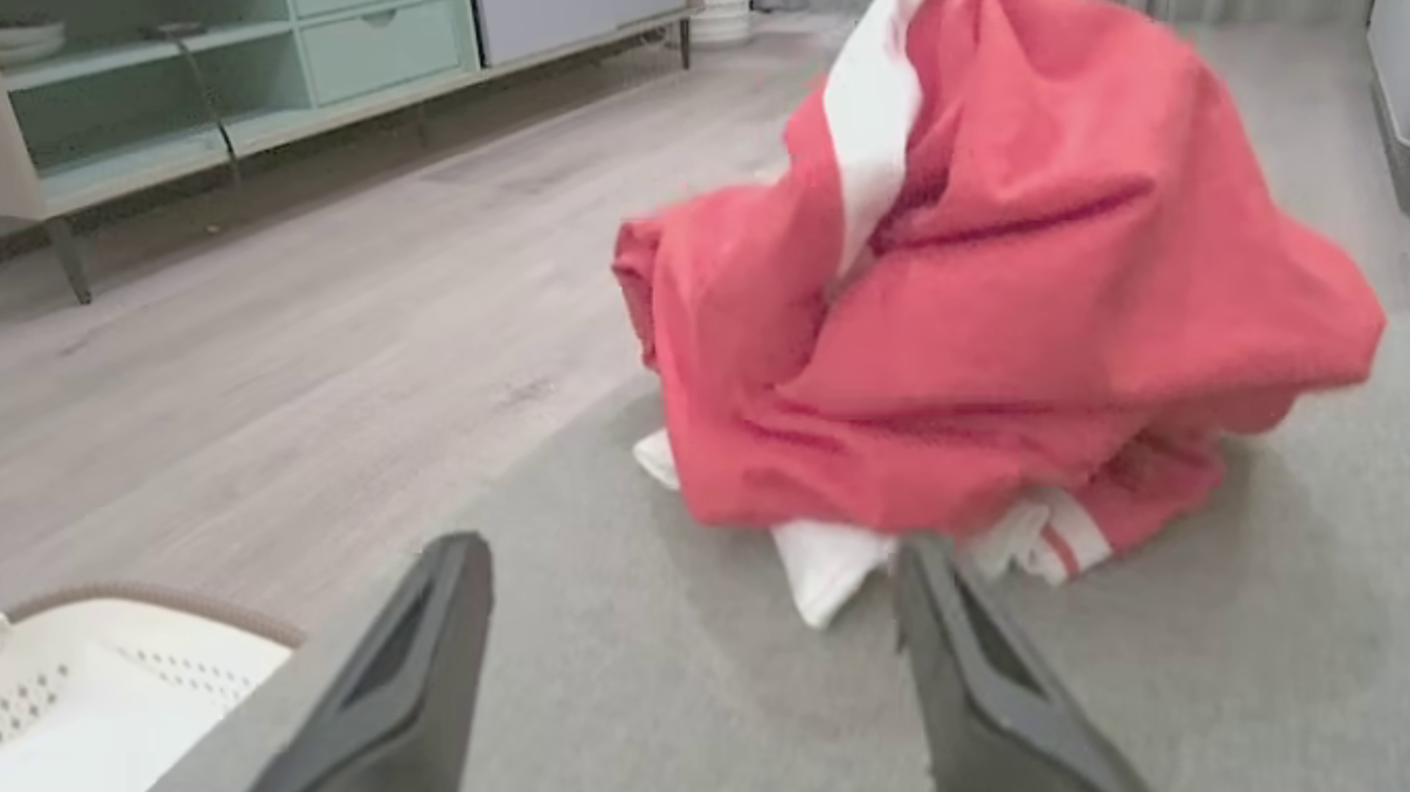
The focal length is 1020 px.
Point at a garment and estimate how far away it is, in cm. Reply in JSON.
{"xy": [970, 325], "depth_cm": 21.5}
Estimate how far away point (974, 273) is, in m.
0.216
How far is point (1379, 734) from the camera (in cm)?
20.9
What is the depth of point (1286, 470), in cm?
29.2
